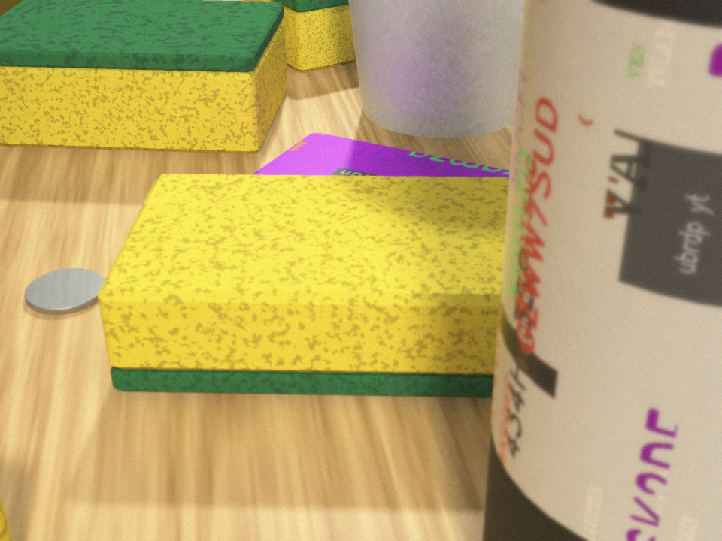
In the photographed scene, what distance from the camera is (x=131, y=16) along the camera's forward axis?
14.98 inches

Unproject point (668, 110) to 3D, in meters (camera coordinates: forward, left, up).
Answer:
(0.108, -0.033, 0.017)

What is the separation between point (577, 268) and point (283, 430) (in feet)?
0.379

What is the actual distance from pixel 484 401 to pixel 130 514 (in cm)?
8.4

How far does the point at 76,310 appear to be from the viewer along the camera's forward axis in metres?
0.268

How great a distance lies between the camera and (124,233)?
1.007 feet

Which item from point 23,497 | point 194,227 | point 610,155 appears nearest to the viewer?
point 610,155

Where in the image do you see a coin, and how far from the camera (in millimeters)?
[64, 291], 274 millimeters

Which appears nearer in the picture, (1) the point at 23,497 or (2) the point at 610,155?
(2) the point at 610,155

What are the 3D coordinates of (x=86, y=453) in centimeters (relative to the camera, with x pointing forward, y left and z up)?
(21.9, 6.0, -4.0)

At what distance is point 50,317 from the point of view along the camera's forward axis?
266 millimetres

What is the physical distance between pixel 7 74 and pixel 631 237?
0.944 ft

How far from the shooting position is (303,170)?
344 mm

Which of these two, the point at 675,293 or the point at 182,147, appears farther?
the point at 182,147

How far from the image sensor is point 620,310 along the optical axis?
12.2 centimetres

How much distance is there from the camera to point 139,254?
238 mm

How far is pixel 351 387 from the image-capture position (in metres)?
0.233
